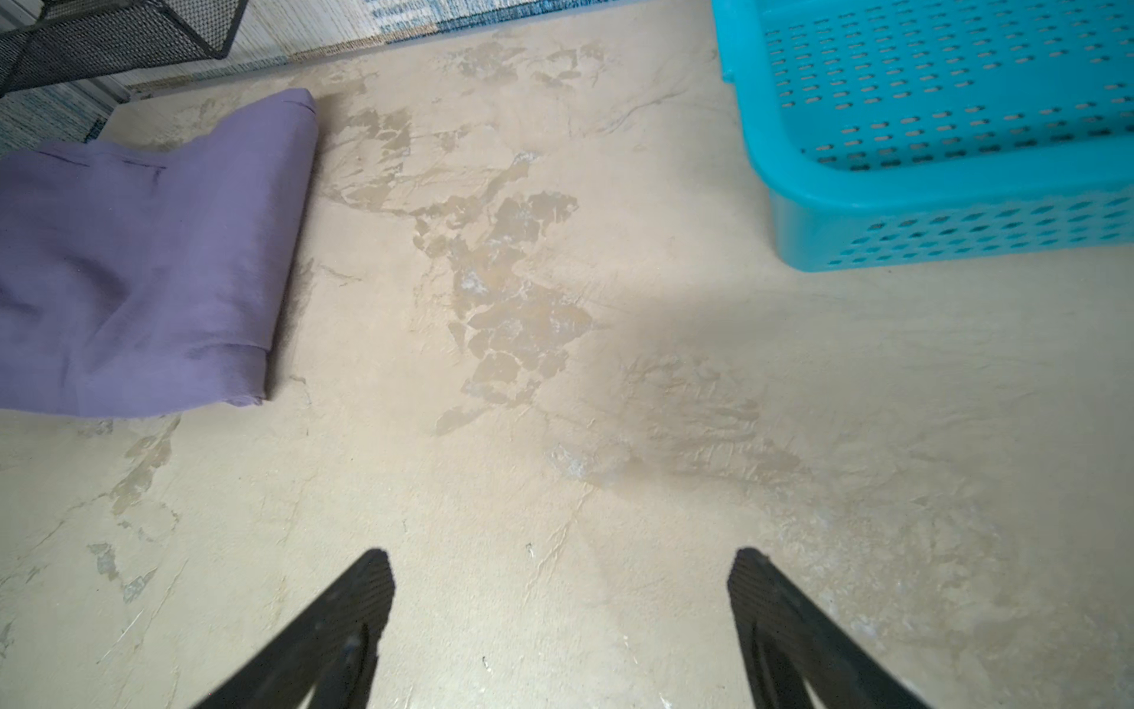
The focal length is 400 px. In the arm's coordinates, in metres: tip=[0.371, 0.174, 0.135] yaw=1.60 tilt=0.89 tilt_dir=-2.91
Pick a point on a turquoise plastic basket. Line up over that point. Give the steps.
Turquoise plastic basket: pixel (939, 124)
Spot straight below the gripper: (621, 556)
Gap right in the image ~ 0.194 m
Gap up in the image ~ 0.211 m
Image right, in the arm's axes = (cos(yaw), sin(yaw)) = (cos(1.60), sin(1.60)) = (-0.029, 1.000)
Image up, in the arm's axes = (-sin(yaw), cos(yaw)) = (-1.000, -0.029)
Move = gap right * image right + gap up * image up = 0.194 * (-0.029, 1.000) + 0.211 * (-1.000, -0.029) = (-0.217, 0.188) m
New position = tip + move = (0.371, 0.174) + (-0.217, 0.188) = (0.154, 0.362) m
Length of the move = sqrt((-0.217)**2 + 0.188**2) = 0.287 m
Lined up before moving (within 0.02 m)? 0.287 >= 0.02, so no
